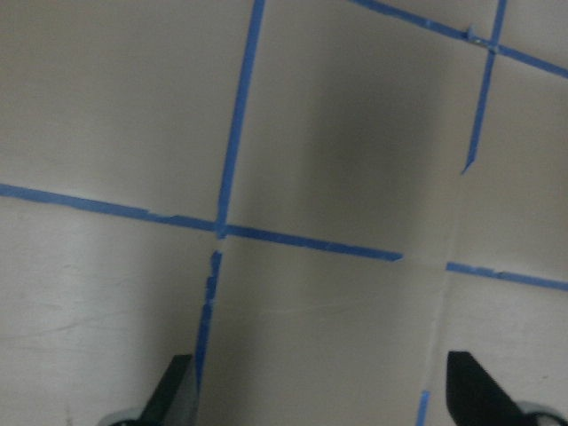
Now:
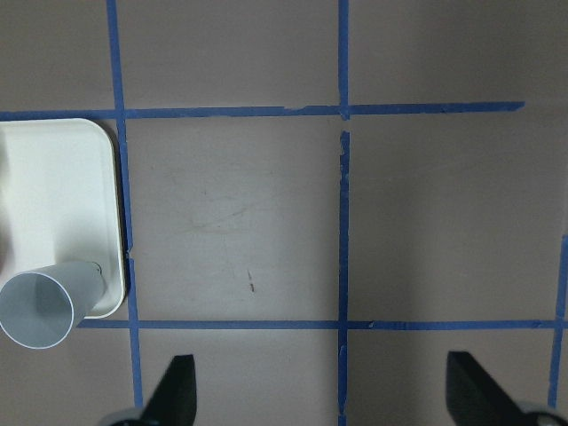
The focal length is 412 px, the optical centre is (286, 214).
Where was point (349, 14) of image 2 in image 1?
[244, 126]
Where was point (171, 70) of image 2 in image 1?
[9, 138]
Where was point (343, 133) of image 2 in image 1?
[215, 253]
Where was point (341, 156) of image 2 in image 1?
[208, 278]
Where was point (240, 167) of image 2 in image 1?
[78, 272]
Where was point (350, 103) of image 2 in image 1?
[228, 222]
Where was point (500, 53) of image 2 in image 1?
[389, 202]
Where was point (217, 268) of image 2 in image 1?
[22, 395]
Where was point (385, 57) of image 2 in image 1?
[275, 180]
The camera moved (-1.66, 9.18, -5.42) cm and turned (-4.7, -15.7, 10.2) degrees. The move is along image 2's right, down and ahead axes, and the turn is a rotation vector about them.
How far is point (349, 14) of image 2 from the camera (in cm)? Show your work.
Match in image 1: (244, 126)
Lens distortion: small
Corrected for the turn = (244, 126) rotated by (4.7, 15.7, -10.2) degrees = (339, 88)
Disparity in y = 88 - 14 = 74 px
Pixels from centre = 88 - 214 = -126 px
Depth = (focal length * move down - pixels from centre * move ahead) / disparity = (412 * 9.18 - (-126) * (-5.42)) / 74 = (3782.16 - 682.92) / 74 = 3099.24 / 74 = 41.9 cm
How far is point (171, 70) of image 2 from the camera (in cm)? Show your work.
Match in image 1: (9, 138)
Lens distortion: small
Corrected for the turn = (9, 138) rotated by (4.7, 15.7, -10.2) degrees = (137, 150)
Disparity in y = 150 - 70 = 80 px
Pixels from centre = 150 - 214 = -64 px
Depth = (focal length * move down - pixels from centre * move ahead) / disparity = (412 * 9.18 - (-64) * (-5.42)) / 80 = (3782.16 - 346.88) / 80 = 3435.28 / 80 = 42.9 cm
